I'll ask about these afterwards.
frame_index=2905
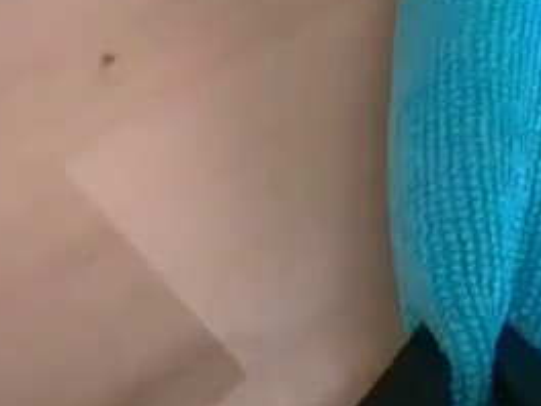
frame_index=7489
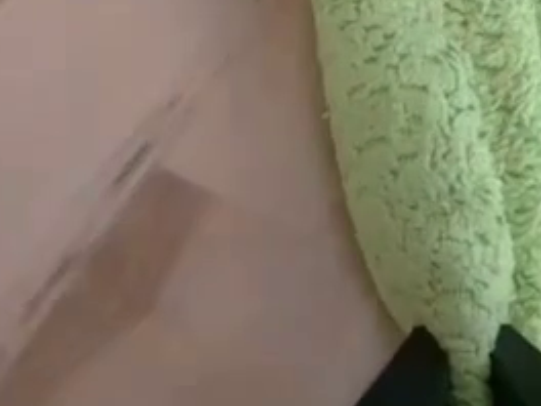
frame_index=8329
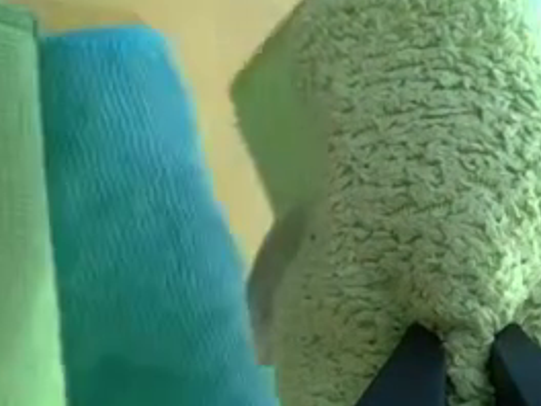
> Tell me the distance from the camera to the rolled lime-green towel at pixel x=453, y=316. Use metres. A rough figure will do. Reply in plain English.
About 0.09 m.
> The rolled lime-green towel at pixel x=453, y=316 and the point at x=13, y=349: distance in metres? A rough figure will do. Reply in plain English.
Just about 0.10 m.
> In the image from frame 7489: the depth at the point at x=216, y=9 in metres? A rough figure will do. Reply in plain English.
The camera is 0.13 m from the point at x=216, y=9.
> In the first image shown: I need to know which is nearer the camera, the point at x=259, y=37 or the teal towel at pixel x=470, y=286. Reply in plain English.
That would be the teal towel at pixel x=470, y=286.
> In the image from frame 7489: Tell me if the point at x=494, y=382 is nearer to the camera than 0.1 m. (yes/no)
yes
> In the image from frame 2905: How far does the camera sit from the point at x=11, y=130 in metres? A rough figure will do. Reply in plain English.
Its depth is about 0.10 m.
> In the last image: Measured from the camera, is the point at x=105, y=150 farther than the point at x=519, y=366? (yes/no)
yes
